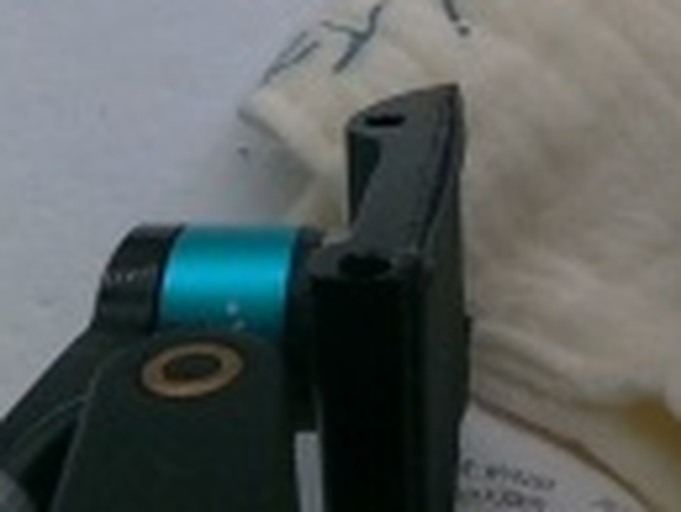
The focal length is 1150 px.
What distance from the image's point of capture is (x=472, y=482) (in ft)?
0.305

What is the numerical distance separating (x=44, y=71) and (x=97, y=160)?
0.014 m

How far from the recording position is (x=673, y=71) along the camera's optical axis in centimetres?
10.5

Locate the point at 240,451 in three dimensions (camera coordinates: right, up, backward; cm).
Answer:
(-0.5, -1.0, -6.4)

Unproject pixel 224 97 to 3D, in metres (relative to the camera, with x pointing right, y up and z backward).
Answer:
(-0.013, 0.018, -0.132)

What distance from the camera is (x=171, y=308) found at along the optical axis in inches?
3.22

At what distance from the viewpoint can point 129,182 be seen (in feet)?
0.423

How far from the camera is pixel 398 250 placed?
72 millimetres

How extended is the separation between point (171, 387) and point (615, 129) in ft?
0.168

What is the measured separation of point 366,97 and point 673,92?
2.9 cm

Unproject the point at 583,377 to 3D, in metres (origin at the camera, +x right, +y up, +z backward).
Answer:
(0.020, -0.010, -0.094)

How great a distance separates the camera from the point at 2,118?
0.438 ft

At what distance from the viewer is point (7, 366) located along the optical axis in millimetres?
123

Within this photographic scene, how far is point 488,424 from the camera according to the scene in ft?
0.313

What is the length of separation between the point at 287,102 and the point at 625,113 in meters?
0.031

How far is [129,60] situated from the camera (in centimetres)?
13.5

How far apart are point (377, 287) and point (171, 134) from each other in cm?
6.5
